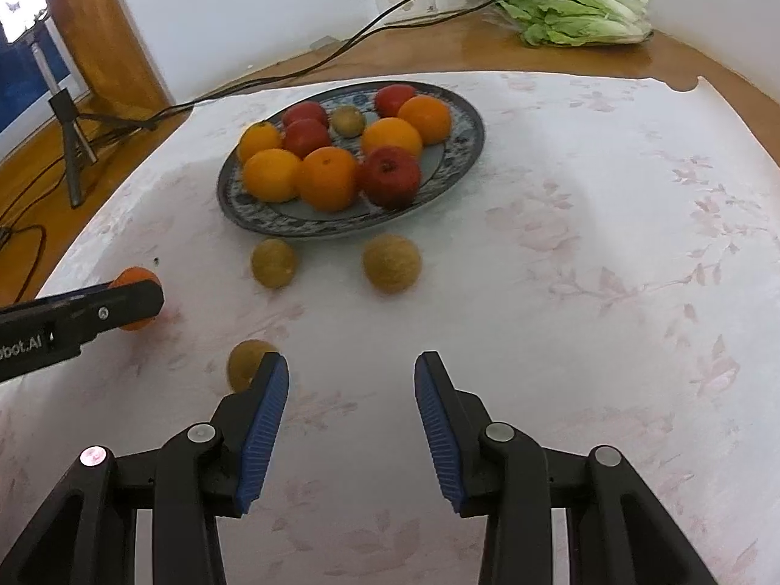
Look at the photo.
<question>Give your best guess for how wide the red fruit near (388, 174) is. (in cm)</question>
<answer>3.0 centimeters</answer>
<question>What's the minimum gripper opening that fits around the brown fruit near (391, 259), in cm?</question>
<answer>2.4 centimeters</answer>
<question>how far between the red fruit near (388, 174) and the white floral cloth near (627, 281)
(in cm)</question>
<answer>12.4 centimeters</answer>
